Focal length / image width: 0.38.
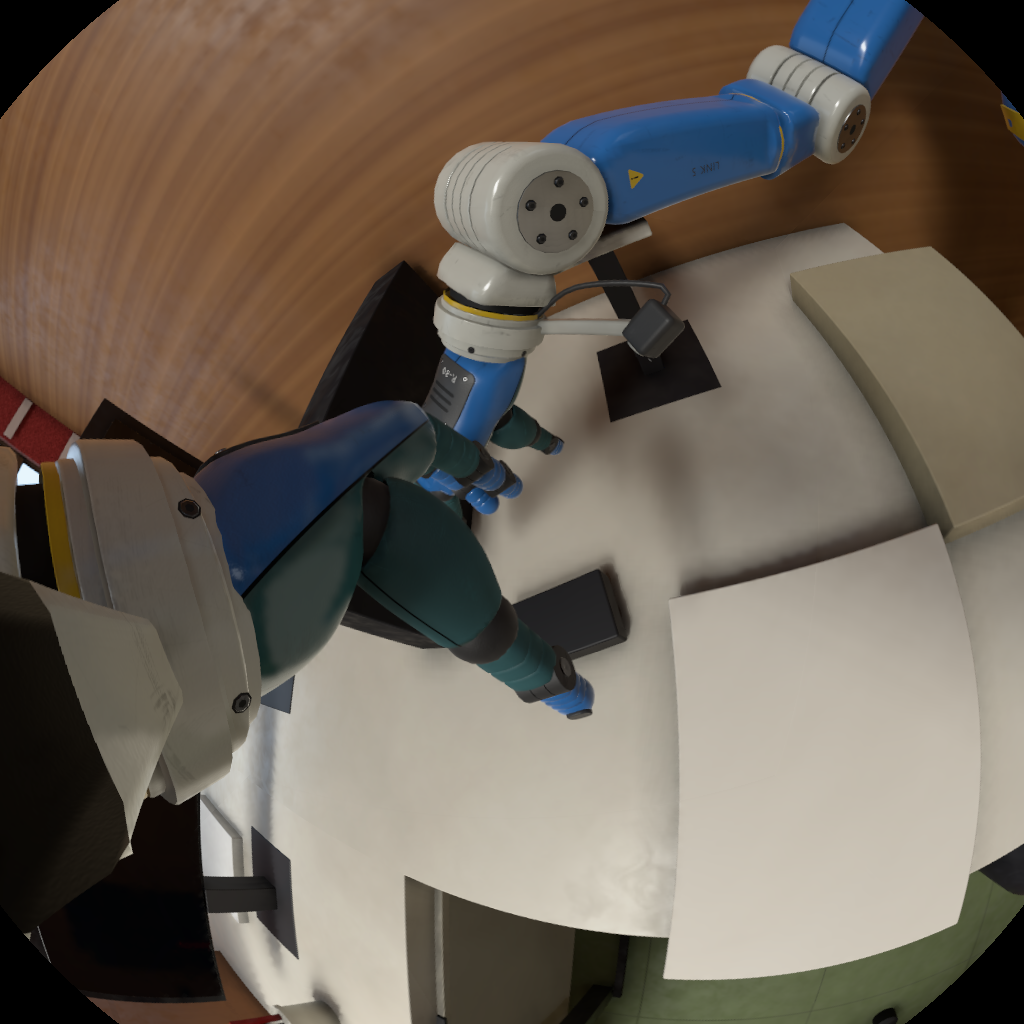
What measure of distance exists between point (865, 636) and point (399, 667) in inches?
17.31

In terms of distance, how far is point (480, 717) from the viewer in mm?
328

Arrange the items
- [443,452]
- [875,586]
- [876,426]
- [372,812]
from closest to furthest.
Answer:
[443,452], [875,586], [876,426], [372,812]

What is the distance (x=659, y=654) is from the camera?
27.2cm

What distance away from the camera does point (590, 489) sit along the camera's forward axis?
1.238 feet

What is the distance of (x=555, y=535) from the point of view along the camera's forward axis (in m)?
0.376

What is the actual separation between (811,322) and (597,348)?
0.893 feet

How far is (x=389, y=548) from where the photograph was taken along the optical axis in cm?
8.1

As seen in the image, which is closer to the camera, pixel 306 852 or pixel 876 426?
pixel 876 426

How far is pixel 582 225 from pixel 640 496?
24.5cm

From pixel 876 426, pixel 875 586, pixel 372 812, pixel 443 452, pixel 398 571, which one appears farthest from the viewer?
pixel 372 812

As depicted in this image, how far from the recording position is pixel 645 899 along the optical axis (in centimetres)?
17.6

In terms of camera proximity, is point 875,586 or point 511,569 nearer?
point 875,586

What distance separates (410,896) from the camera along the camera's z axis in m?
0.266

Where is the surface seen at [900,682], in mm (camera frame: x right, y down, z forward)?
(239, 105, 136)

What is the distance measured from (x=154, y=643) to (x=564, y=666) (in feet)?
0.384

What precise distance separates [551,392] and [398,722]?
1.419ft

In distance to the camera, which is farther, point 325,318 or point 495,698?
point 325,318

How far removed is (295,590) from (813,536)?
326mm

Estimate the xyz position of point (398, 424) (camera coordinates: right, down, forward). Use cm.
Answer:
(-3.3, -2.5, 10.7)

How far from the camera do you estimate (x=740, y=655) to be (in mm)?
210

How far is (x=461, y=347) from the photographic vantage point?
0.195 metres

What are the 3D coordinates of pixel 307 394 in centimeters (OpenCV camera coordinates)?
(-42.0, -24.1, 69.9)
